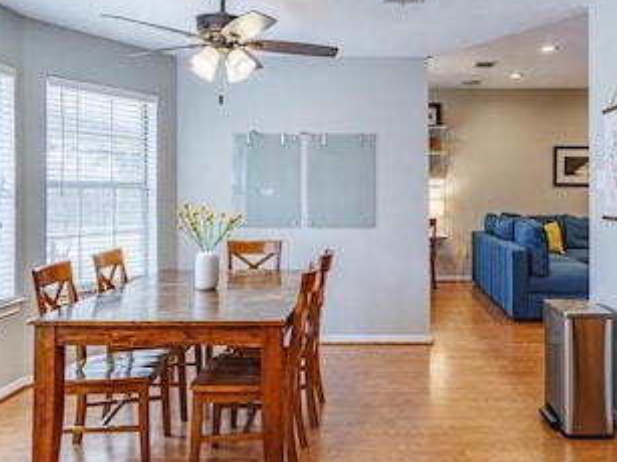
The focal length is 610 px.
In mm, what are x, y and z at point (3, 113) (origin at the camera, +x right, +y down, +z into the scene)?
(-1922, -750, 3982)

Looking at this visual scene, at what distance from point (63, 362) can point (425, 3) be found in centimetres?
274

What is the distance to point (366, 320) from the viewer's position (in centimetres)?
523

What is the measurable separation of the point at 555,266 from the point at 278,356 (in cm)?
452

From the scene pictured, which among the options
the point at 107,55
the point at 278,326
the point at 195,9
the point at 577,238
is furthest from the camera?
the point at 577,238

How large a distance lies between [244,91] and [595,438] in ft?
12.1

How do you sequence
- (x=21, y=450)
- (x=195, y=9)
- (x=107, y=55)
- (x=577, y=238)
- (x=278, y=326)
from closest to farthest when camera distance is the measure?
(x=278, y=326)
(x=21, y=450)
(x=195, y=9)
(x=107, y=55)
(x=577, y=238)

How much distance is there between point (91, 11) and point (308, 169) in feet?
6.83

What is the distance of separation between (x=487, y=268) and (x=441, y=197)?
5.58 feet

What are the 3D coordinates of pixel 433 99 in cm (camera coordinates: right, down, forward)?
(176, -184, 839)

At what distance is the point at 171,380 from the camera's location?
3.56 meters

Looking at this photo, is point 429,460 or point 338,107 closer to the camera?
point 429,460

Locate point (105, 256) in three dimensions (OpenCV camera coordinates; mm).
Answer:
(-1158, 140, 3619)

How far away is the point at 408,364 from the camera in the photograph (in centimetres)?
456

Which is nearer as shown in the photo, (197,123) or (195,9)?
(195,9)

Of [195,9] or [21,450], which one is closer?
[21,450]

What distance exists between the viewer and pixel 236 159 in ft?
17.3

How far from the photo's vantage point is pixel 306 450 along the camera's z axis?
10.1 feet

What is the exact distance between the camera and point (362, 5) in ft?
12.0

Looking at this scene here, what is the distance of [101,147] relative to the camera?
15.4ft

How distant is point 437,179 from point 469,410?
17.3ft

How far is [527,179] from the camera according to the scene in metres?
8.39

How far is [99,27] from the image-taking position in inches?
170
